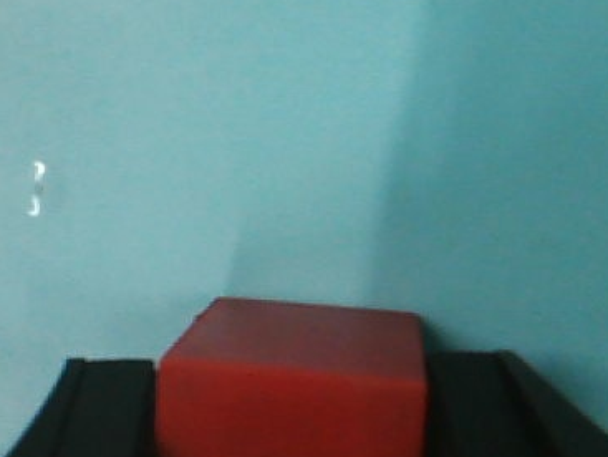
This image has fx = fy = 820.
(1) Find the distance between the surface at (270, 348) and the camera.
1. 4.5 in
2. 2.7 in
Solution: 1.
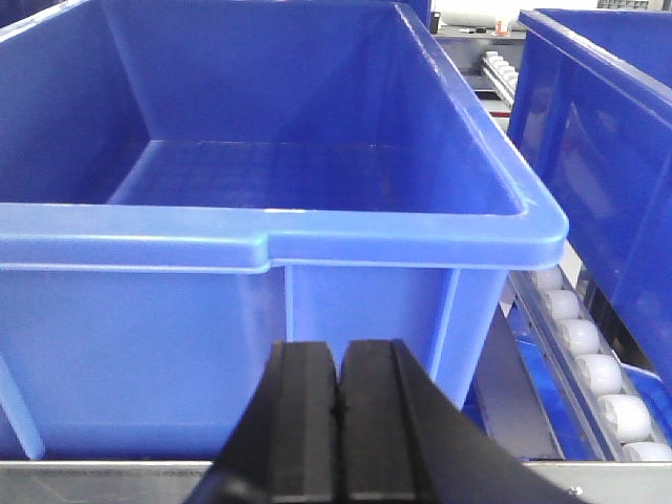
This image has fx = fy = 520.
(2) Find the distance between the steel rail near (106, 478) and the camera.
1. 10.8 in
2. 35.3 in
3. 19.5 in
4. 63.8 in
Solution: 1.
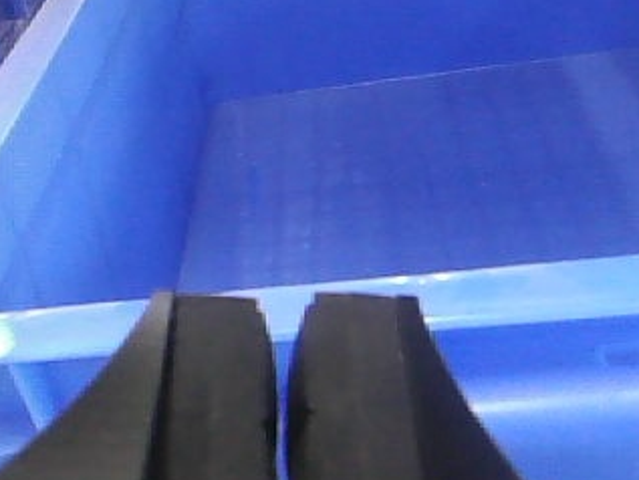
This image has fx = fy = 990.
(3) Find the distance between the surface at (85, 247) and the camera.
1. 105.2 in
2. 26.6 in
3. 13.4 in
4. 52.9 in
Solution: 3.
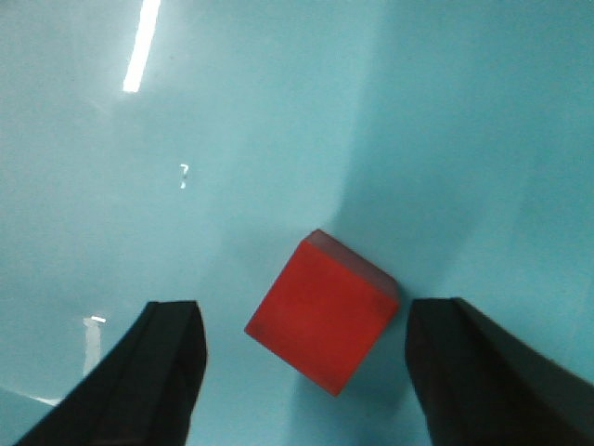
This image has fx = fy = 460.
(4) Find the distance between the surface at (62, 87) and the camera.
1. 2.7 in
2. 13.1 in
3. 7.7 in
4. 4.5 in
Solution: 3.
